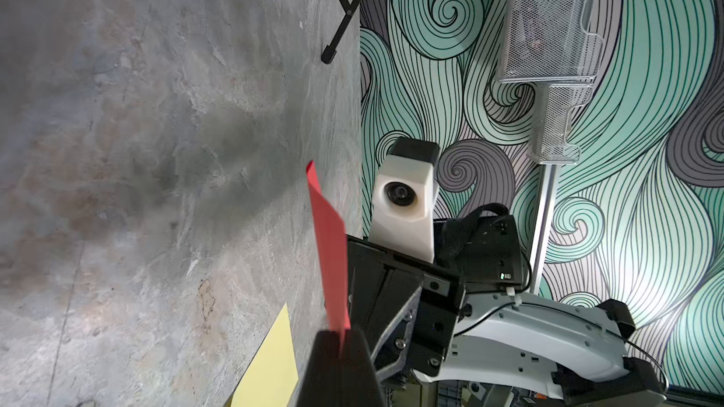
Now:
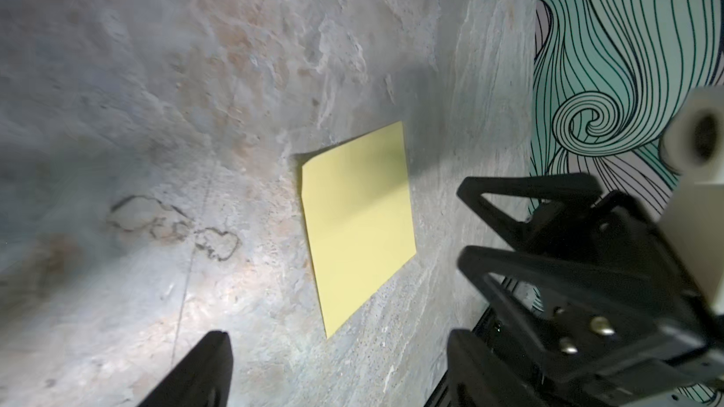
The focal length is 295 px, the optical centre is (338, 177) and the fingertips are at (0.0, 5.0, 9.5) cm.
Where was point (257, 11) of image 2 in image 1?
[102, 164]
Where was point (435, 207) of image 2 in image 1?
[291, 260]
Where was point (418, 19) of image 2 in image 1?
[267, 108]
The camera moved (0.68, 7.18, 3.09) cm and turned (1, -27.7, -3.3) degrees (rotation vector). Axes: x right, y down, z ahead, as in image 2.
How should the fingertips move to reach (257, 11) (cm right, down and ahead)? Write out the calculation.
Same point in image 1: (102, 164)
Lens distortion: small
With the camera's turn undone = (102, 164) rotated by (-1, 27.7, 3.3) degrees = (282, 164)
Parallax in y = 164 - 11 = 153 px
Pixels from centre = 164 - 177 = -13 px
Depth = (focal length · move down - pixels from centre · move ahead) / parallax = (295 · 7.18 - (-13) · 3.09) / 153 = (2118.1 - (-40.17)) / 153 = 2158.27 / 153 = 14.1 cm
Right of the camera ≈ -3.9 cm
Down from the camera ≈ -7.5 cm
Offset = (right, down, depth) - fingertips = (-3.9, -7.5, 14.1) - (0.0, 5.0, 9.5) = (-3.9, -12.5, 4.6) cm
Between the fingers? no
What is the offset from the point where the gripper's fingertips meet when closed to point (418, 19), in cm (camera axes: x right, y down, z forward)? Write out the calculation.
Same point in image 1: (267, 108)
Lens distortion: small
With the camera's turn undone = (267, 108) rotated by (-1, 27.7, 3.3) degrees = (416, 113)
Parallax in y = 113 - 19 = 94 px
Pixels from centre = 113 - 177 = -64 px
Depth = (focal length · move down - pixels from centre · move ahead) / parallax = (295 · 7.18 - (-64) · 3.09) / 94 = (2118.1 - (-197.76)) / 94 = 2315.86 / 94 = 24.6 cm
Right of the camera ≈ 6.7 cm
Down from the camera ≈ -12.4 cm
Offset = (right, down, depth) - fingertips = (6.7, -12.4, 24.6) - (0.0, 5.0, 9.5) = (6.7, -17.4, 15.1) cm
Between the fingers? no
